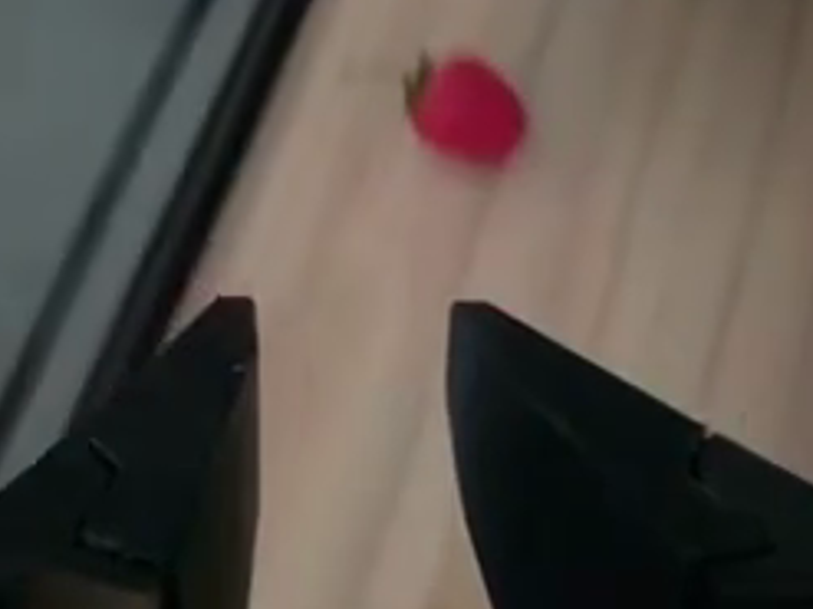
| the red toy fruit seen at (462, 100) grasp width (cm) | 4.5 |
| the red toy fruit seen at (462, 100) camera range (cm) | 41.4 |
